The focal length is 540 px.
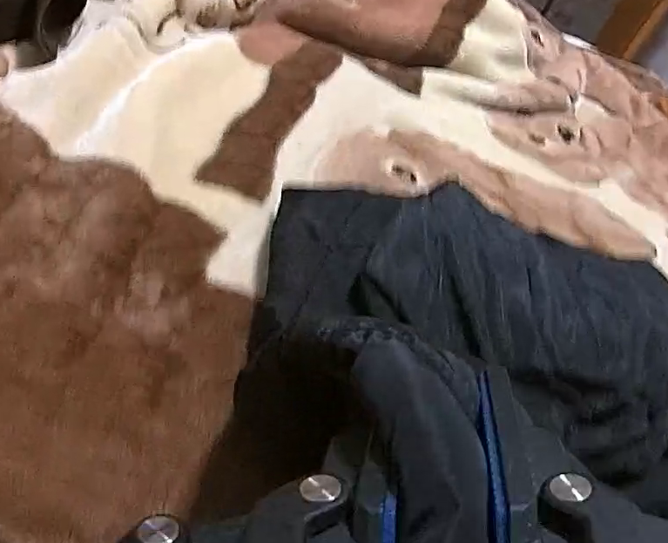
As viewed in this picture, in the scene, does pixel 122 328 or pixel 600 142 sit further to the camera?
pixel 600 142

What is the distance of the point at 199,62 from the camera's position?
546 mm

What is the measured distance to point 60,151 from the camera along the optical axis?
41.6 cm

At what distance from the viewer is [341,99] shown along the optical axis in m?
0.613

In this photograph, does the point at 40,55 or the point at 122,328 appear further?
the point at 40,55

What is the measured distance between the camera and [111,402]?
0.284 meters

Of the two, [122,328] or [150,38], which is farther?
[150,38]

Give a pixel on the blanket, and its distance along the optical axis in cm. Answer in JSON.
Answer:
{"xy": [15, 273], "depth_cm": 32.2}

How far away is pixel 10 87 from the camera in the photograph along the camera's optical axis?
42.6cm

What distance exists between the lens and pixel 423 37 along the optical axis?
2.387 ft

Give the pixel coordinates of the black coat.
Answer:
[537, 325]

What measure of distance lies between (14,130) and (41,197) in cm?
9.0

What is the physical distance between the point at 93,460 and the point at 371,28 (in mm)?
656

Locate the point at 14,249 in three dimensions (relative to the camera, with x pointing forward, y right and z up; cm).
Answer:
(33.6, -23.2, 1.2)

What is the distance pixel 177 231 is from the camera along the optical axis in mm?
407

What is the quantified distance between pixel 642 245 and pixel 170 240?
593 mm

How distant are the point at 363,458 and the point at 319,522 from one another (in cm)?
1.8

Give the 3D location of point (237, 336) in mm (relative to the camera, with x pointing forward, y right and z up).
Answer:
(363, -67, -44)

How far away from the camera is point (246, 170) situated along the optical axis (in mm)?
483
